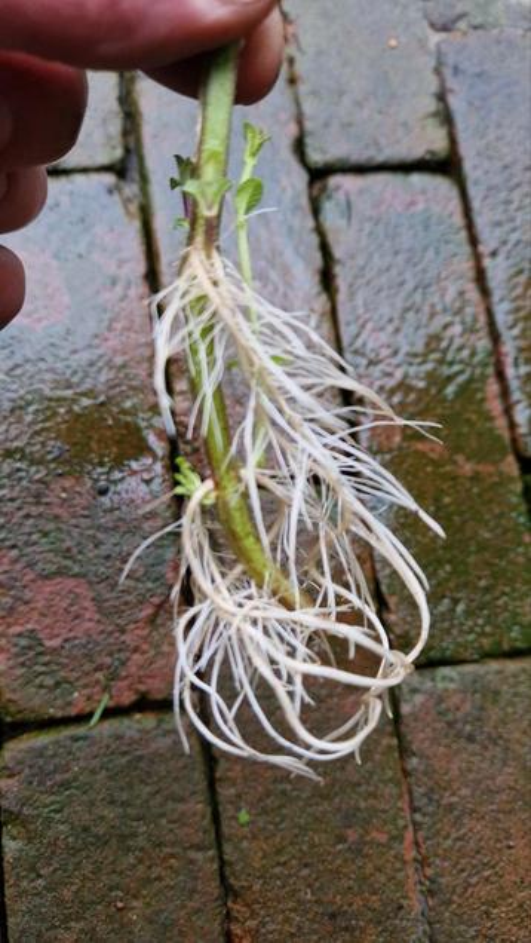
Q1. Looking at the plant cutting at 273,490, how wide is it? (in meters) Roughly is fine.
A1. 0.05 meters.

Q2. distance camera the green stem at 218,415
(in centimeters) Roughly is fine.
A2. 27 centimeters.

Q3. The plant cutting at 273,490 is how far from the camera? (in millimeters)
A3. 279 millimeters.

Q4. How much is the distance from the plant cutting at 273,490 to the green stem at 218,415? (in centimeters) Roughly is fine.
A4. 2 centimeters.

